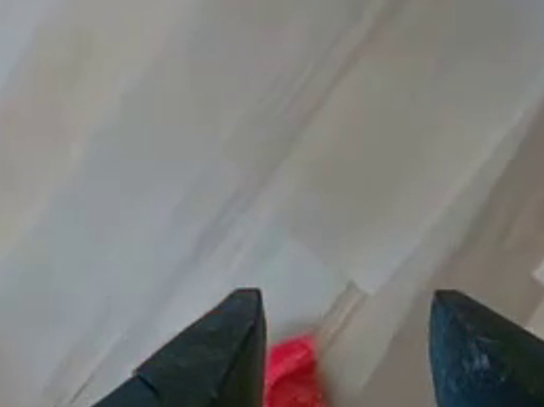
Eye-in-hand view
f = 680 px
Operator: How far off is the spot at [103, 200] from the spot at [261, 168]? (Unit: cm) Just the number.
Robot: 6.9
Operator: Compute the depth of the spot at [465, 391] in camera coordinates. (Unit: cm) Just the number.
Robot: 8.8
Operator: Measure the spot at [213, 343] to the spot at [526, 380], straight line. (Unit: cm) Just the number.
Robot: 3.6
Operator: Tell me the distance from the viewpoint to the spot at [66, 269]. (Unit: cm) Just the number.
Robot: 29.8
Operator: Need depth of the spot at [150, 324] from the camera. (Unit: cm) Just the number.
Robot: 29.6
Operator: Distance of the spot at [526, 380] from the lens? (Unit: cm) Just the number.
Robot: 7.3
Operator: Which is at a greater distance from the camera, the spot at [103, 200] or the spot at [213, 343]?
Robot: spot at [103, 200]
